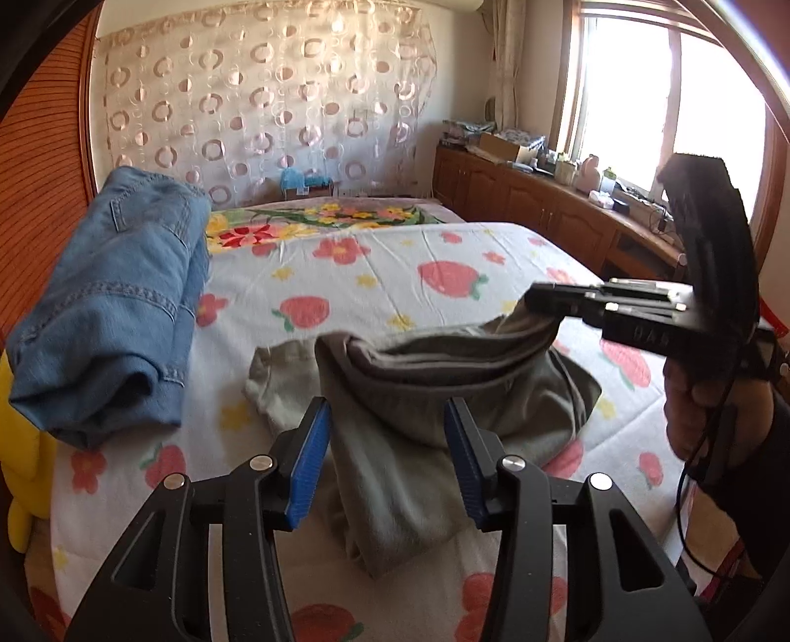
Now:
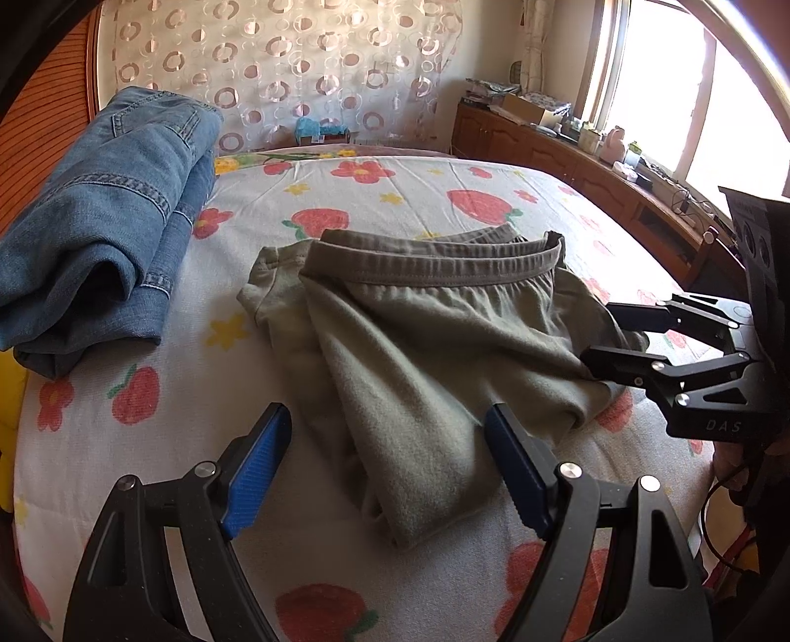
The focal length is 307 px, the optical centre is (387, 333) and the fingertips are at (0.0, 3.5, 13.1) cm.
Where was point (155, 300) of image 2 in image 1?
[173, 391]
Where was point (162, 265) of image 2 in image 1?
[175, 359]
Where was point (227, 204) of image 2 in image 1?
[222, 290]
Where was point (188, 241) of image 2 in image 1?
[193, 331]
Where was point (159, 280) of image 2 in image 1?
[174, 373]
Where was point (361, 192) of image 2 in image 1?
[339, 275]
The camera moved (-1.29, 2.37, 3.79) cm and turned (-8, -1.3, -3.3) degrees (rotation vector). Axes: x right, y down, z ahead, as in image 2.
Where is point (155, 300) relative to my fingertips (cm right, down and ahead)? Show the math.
Match in image 1: (173, 391)
Lens distortion: too large to triangulate
Depth ≈ 12.3 cm
Right of the camera ≈ -11.9 cm
Down from the camera ≈ -1.7 cm
Offset = (right, down, depth) - fingertips = (-11.9, -1.7, 12.3) - (0.0, 3.5, 13.1) = (-11.9, -5.2, -0.8) cm
Between the fingers? no
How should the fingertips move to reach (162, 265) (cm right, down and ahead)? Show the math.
Match in image 1: (175, 359)
Lens distortion: too large to triangulate
Depth ≈ 13.4 cm
Right of the camera ≈ -12.6 cm
Down from the camera ≈ -3.8 cm
Offset = (right, down, depth) - fingertips = (-12.6, -3.8, 13.4) - (0.0, 3.5, 13.1) = (-12.6, -7.3, 0.3) cm
Between the fingers? no
